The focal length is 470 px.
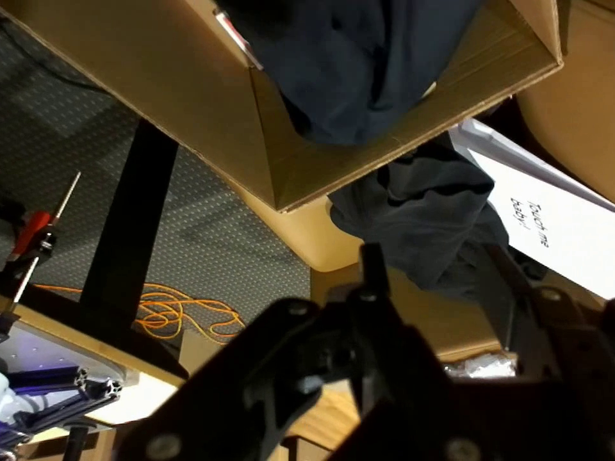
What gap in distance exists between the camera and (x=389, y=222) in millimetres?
664

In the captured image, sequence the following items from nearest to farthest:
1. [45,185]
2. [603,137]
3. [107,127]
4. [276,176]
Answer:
[603,137], [276,176], [107,127], [45,185]

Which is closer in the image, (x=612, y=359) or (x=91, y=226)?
(x=612, y=359)

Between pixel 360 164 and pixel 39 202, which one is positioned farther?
pixel 39 202

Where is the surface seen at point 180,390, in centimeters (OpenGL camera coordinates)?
(-2.5, -3.1, -9.5)

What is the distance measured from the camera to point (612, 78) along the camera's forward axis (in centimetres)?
38.4

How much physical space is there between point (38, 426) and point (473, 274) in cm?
78.0

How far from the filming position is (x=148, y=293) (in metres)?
2.070

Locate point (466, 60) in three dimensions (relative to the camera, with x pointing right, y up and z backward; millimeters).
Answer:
(157, 169, -454)

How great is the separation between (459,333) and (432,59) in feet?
1.955

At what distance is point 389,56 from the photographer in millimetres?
380

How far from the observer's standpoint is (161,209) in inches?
38.42

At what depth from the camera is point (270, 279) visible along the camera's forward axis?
77.82 inches

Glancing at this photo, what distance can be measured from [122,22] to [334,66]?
191mm

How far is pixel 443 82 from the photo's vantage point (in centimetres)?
46.0

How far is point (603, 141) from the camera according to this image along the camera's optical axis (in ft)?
1.440

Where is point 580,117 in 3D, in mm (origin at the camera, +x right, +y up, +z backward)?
(276, 115, -454)

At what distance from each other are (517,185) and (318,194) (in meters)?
0.272

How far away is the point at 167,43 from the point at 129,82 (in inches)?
3.83

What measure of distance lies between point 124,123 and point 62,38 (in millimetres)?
1032

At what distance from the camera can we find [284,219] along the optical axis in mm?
949

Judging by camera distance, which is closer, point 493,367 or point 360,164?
point 360,164

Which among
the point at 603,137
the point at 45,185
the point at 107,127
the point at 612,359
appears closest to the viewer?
the point at 612,359
